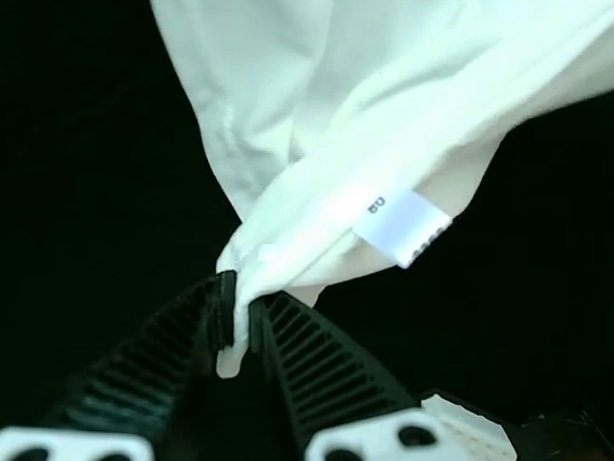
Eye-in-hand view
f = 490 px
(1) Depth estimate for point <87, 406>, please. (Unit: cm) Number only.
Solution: 8
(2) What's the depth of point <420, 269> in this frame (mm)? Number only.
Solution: 228
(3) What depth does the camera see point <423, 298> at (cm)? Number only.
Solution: 23
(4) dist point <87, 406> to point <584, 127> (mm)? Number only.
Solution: 207
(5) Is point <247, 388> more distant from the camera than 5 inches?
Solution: yes
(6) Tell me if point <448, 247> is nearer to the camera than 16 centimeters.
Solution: no
